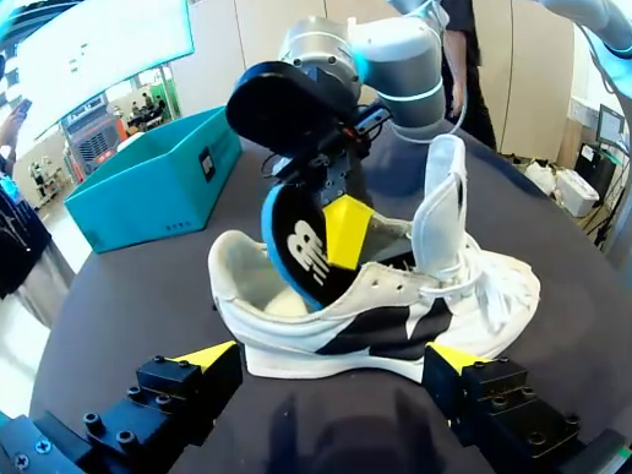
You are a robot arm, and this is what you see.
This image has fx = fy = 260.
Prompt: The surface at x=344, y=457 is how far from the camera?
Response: That's 14.2 cm.

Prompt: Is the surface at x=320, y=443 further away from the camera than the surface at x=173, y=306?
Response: no

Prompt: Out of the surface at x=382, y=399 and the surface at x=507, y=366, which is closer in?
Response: The surface at x=507, y=366 is closer.

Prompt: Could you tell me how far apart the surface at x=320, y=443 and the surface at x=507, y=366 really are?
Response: approx 16.4 cm

